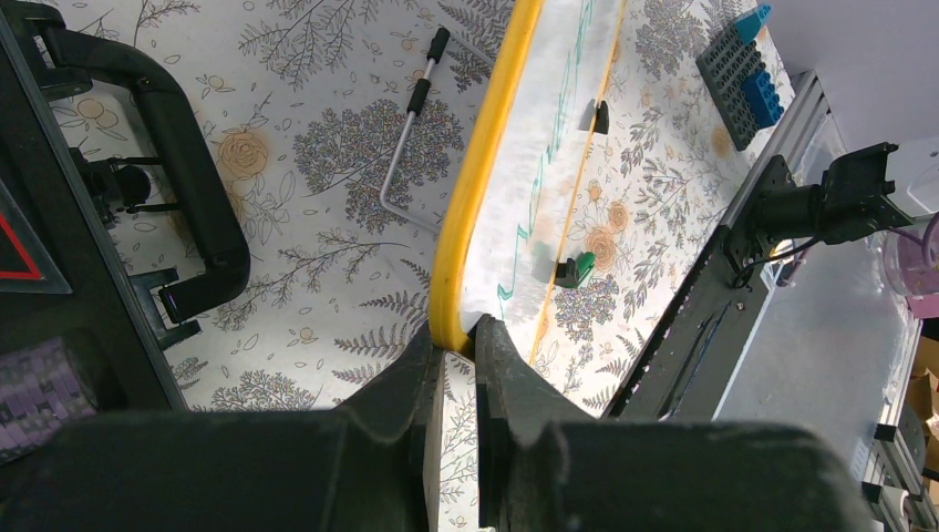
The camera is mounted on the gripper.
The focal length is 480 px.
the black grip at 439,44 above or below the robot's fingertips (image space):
above
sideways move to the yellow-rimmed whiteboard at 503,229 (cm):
right 1.2
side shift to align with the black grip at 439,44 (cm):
left 2.3
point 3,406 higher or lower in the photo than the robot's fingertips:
lower
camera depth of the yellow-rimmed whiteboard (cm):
15.4
